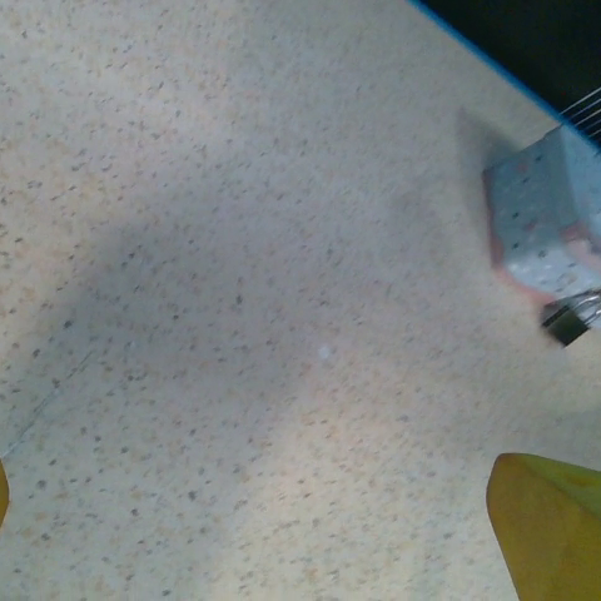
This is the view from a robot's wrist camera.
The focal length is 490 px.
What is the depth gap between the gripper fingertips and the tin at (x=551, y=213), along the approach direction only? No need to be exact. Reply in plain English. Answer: Looking down the gripper's axis, the fingertips are behind the tin at (x=551, y=213) by 0.32 m.
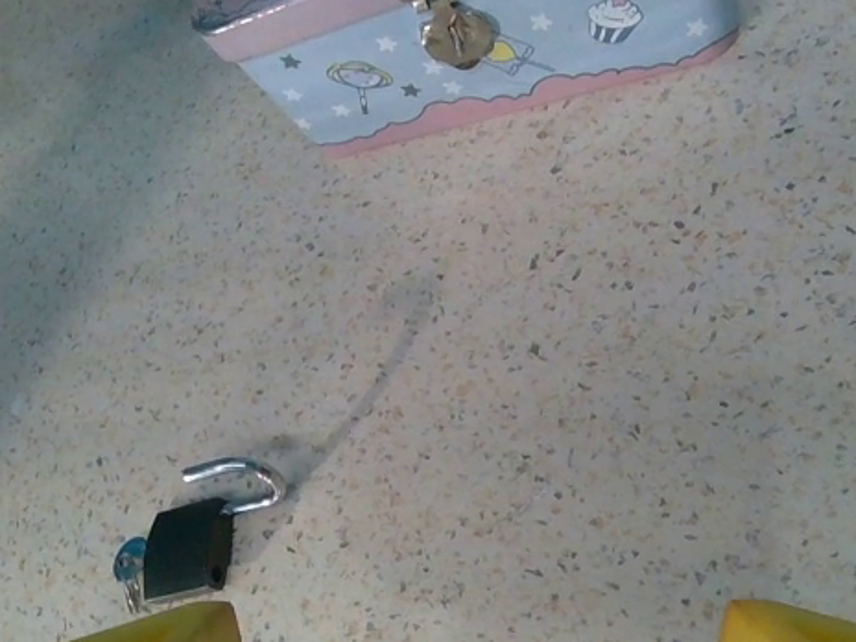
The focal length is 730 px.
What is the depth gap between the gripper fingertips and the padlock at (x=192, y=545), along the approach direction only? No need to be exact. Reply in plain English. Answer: Looking down the gripper's axis, the fingertips are behind the padlock at (x=192, y=545) by 0.12 m.
